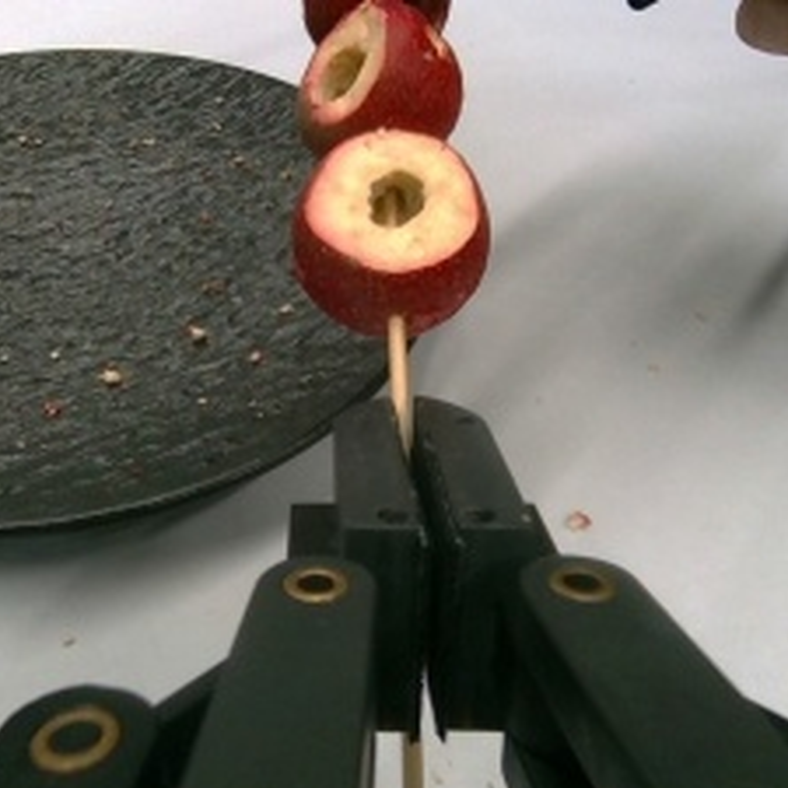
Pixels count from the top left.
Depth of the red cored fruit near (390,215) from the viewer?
Roughly 10cm.

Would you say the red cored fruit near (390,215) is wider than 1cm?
Yes

